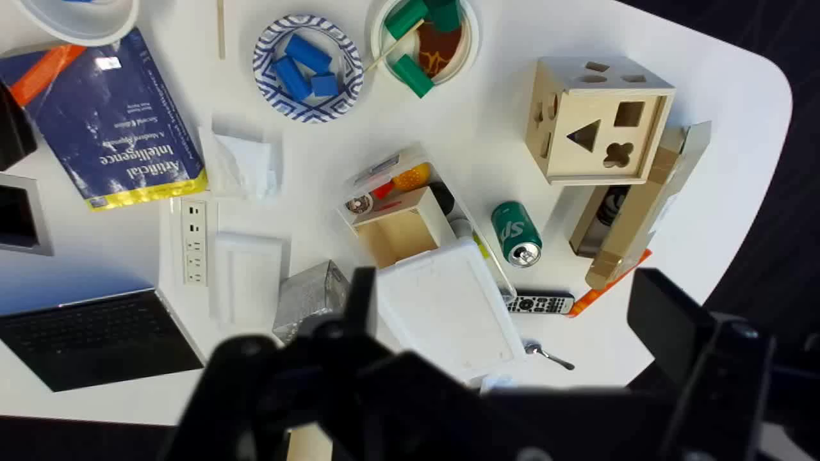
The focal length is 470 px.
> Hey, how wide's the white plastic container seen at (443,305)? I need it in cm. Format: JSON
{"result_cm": 20.5}
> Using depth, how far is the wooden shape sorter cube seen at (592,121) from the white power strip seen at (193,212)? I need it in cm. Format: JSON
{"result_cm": 65.9}
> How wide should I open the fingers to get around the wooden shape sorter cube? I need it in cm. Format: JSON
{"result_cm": 19.0}
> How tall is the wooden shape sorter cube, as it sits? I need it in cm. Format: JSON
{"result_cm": 13.3}
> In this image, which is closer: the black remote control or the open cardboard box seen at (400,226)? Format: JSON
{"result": "open cardboard box"}
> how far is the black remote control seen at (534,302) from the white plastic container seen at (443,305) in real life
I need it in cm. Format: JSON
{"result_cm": 27.0}
